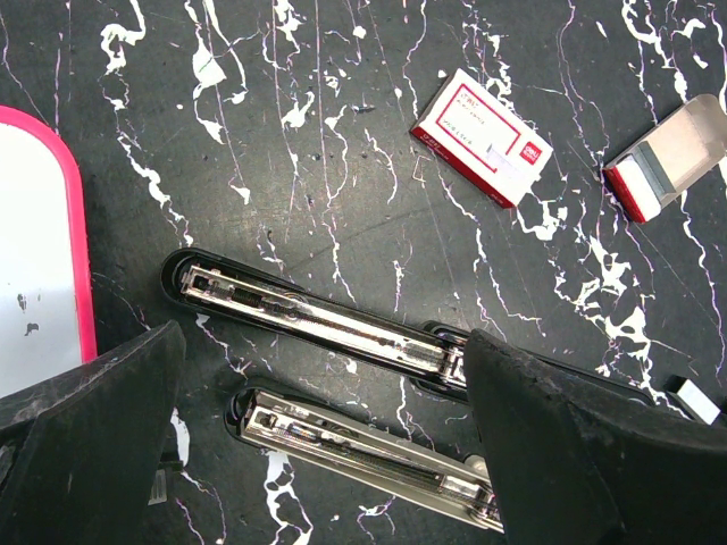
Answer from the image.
<question>Checking: how far is the point at column 680, row 36 from my camera right now (cm)? No need to be exact. Answer in a sentence.</question>
<answer>The depth is 30 centimetres.</answer>
<question>Checking: how far is the point at column 423, row 223 from my camera right now (cm)? No need to be exact. Answer in a sentence.</question>
<answer>The depth is 27 centimetres.</answer>
<question>Checking: how far is the point at column 122, row 223 from my camera right now (cm)? No need to be exact. Answer in a sentence.</question>
<answer>The depth is 23 centimetres.</answer>
<question>Checking: how far is the point at column 470, row 48 from my camera right now (cm)? No need to be exact. Answer in a sentence.</question>
<answer>The depth is 27 centimetres.</answer>
<question>Checking: how far is the point at column 489, row 48 from my camera right now (cm)? No need to be exact. Answer in a sentence.</question>
<answer>The depth is 27 centimetres.</answer>
<question>Checking: how far is the point at column 294, row 374 from my camera right now (cm)? No need to be exact. Answer in a sentence.</question>
<answer>The depth is 25 centimetres.</answer>
<question>What's the range from the camera to the point at column 14, row 130 (cm)? No need to be exact. Answer in a sentence.</question>
<answer>I'd say 16 centimetres.</answer>
<question>How far would I have to move to get from the point at column 489, row 48 to the point at column 680, row 36 in a straight line (cm)? No need to be exact. Tell me briefly.</question>
<answer>roughly 13 centimetres</answer>
